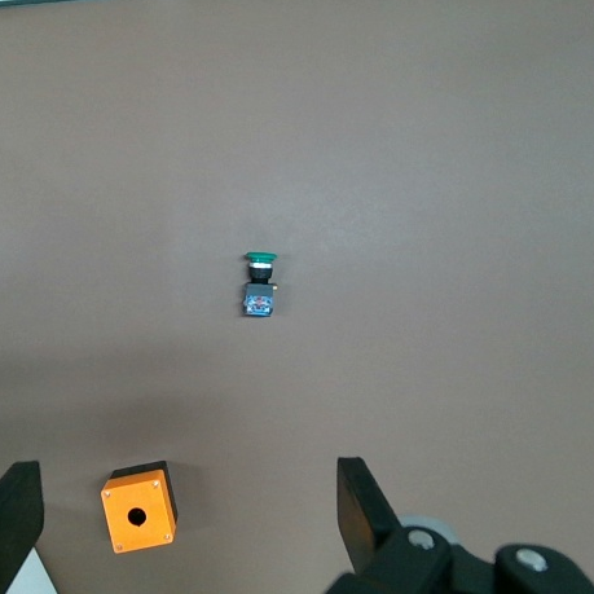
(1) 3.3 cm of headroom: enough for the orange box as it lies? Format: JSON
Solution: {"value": false}
